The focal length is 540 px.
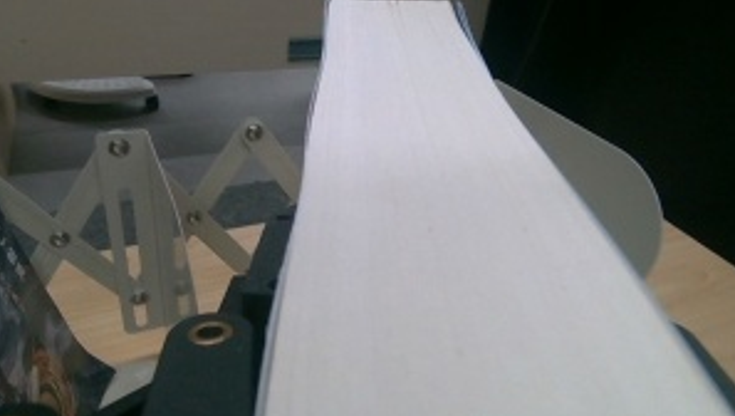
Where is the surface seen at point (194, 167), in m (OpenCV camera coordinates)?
(-0.535, -0.125, 1.631)

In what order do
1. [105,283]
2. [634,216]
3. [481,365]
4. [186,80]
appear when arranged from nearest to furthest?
[481,365] < [634,216] < [105,283] < [186,80]

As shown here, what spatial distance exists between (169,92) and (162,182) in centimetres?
193.4

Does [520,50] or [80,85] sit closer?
[520,50]

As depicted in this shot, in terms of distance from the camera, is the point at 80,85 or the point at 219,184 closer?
the point at 219,184

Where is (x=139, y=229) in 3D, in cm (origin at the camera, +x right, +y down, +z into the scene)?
(-12.1, 1.1, 27.9)

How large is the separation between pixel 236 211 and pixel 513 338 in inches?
57.63

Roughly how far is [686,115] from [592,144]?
1148 mm

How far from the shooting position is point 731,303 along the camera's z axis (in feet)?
1.503

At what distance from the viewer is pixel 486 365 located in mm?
67

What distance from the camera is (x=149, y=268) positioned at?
294 millimetres

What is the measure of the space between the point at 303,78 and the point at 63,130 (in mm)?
985

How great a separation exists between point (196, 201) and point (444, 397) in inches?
9.95

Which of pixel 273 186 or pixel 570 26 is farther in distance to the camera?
pixel 273 186

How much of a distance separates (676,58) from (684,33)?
54 millimetres

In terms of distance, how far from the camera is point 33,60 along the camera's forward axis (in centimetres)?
123.2

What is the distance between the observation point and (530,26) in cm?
138.0

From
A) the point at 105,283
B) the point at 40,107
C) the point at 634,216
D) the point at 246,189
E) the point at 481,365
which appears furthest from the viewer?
the point at 40,107

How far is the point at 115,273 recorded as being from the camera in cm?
28.8

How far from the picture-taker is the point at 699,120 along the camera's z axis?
47.77 inches

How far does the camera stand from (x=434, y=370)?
0.065 m

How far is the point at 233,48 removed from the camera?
1.427m

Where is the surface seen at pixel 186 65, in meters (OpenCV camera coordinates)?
(-0.479, -0.376, 1.401)
